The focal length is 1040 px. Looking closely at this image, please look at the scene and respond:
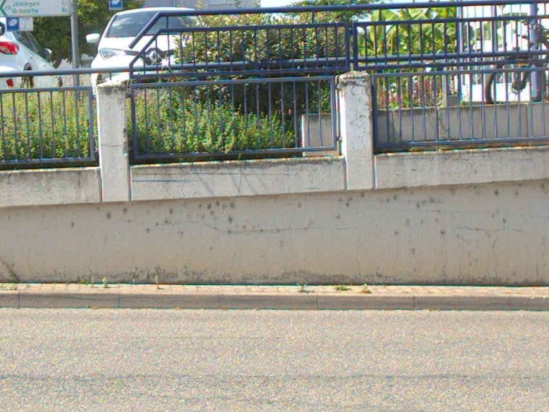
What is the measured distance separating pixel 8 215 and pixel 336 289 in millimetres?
3496

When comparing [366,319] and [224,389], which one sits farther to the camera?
[366,319]

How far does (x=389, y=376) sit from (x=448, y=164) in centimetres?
410

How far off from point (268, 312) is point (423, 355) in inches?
89.2

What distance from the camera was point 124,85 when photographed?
12048 mm

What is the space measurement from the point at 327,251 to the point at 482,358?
9.99 ft

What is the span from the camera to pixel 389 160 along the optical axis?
11028 millimetres

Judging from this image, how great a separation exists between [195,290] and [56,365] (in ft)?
10.6

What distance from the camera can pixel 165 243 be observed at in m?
10.9

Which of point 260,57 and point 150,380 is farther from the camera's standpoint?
point 260,57

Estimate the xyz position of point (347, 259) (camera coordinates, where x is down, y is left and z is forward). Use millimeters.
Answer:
(537, -763, 11169)

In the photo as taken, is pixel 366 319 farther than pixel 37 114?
No

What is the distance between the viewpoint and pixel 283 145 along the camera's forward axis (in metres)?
11.2

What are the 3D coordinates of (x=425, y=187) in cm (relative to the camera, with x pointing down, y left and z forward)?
(-19, -157, 1112)

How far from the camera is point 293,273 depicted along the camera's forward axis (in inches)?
435

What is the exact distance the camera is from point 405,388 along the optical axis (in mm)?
7221

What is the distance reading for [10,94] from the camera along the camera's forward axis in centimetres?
1283

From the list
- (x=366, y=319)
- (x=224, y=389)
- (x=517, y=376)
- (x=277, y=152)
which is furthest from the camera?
(x=277, y=152)

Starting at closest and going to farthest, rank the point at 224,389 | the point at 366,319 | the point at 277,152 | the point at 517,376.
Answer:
the point at 224,389
the point at 517,376
the point at 366,319
the point at 277,152

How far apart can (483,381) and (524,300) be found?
3.67 metres

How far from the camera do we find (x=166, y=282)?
10.9 meters

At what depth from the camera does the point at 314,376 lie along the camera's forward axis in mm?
7401

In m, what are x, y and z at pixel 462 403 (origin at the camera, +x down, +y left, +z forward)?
(1.18, -1.17, 6.71)
